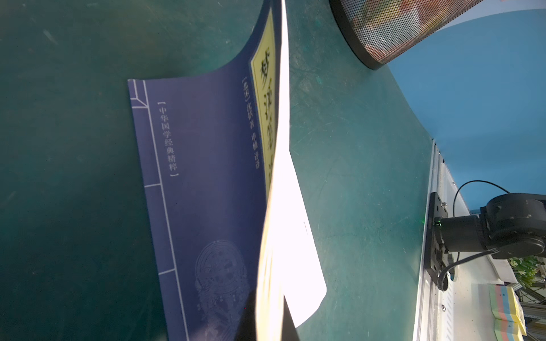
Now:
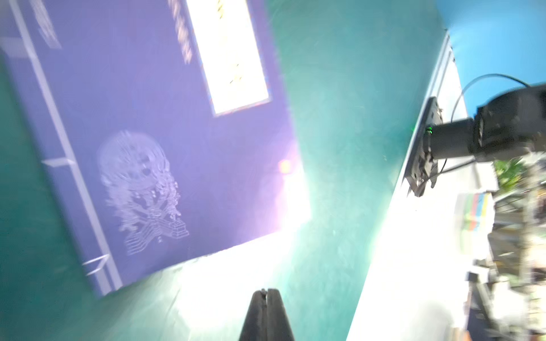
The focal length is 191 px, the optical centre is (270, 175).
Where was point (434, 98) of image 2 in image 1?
[435, 193]
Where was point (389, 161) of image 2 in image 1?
[408, 253]
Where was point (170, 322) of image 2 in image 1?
out of view
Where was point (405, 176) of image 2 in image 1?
[425, 268]
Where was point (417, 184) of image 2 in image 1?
[438, 276]
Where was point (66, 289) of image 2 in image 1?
out of view
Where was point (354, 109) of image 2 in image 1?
[372, 206]
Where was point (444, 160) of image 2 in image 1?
[458, 251]
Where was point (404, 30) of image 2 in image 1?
[401, 141]
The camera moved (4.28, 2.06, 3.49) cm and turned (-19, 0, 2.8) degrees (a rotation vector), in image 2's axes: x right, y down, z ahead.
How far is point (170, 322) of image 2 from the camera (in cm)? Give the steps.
Match in image 1: out of view, so can't triangulate
Estimated depth ≈ 12.8 cm
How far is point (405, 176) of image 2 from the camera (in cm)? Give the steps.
Match in image 1: (425, 268)
Lens distortion: small, but non-square pixels can throw off triangulation
Estimated depth ≈ 31.9 cm
